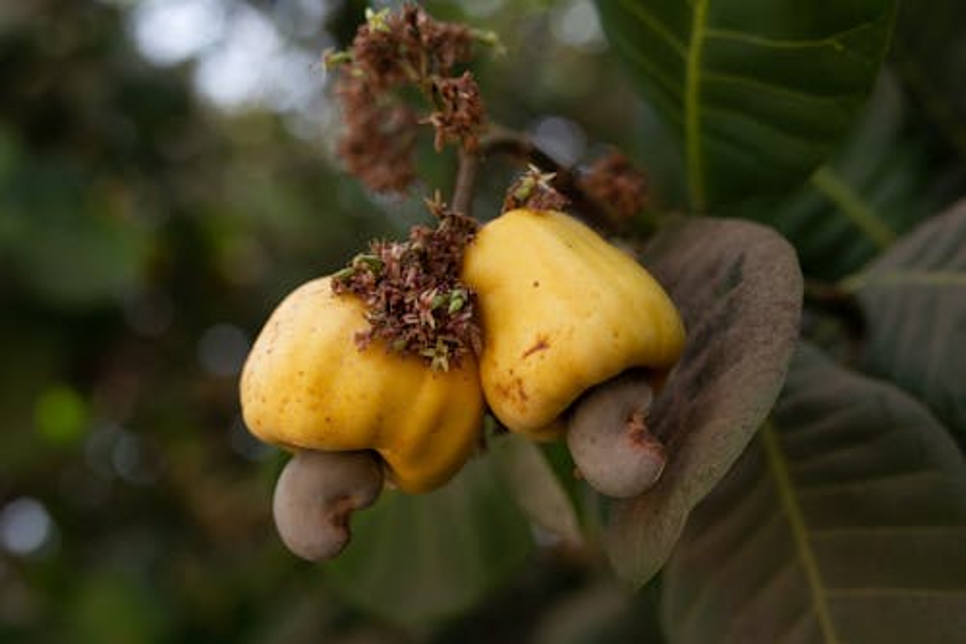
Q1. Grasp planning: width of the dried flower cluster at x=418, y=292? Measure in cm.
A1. 3.4

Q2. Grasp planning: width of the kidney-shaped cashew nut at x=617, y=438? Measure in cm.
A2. 2.1

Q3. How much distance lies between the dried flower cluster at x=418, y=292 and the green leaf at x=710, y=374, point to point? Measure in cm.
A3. 7.9

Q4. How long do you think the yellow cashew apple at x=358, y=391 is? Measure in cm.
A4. 6.1

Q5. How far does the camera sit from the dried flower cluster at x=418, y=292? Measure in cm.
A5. 43.4

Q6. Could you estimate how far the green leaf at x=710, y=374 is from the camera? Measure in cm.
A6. 45.1

